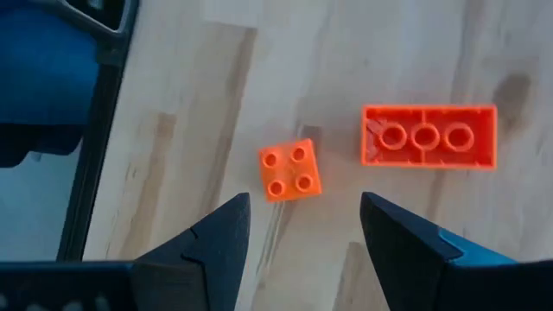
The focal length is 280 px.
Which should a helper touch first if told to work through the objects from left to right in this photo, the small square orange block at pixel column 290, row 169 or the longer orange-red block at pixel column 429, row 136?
the small square orange block
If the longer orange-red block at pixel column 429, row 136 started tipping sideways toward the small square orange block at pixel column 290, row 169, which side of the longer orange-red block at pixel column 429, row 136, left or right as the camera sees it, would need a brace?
left
